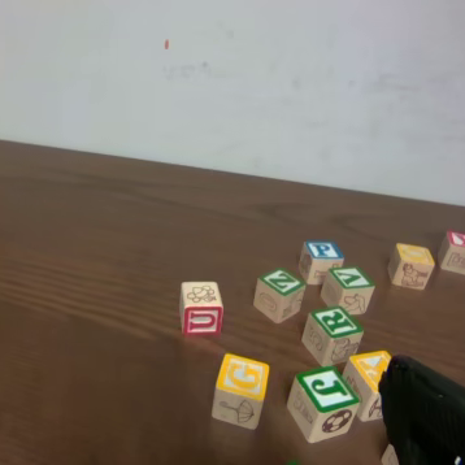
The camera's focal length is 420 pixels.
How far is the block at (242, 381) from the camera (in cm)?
26.1
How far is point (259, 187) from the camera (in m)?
0.58
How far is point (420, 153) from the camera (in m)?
0.55
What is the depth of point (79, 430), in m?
0.26
